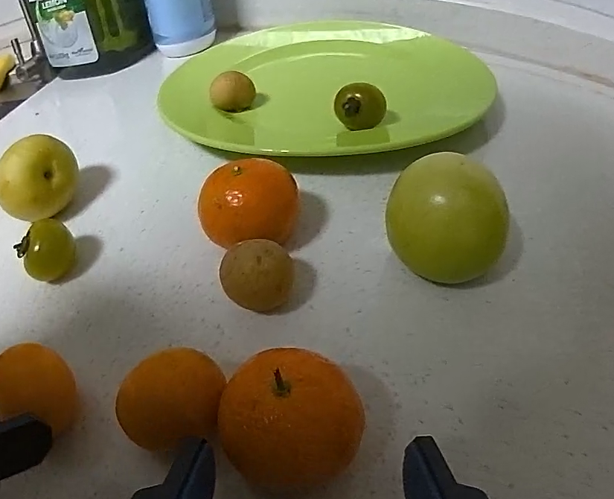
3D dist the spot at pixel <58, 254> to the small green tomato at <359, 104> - 6.6 in
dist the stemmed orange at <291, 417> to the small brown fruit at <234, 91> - 8.6 in
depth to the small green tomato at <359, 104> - 9.3 in
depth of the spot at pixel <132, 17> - 14.9 in
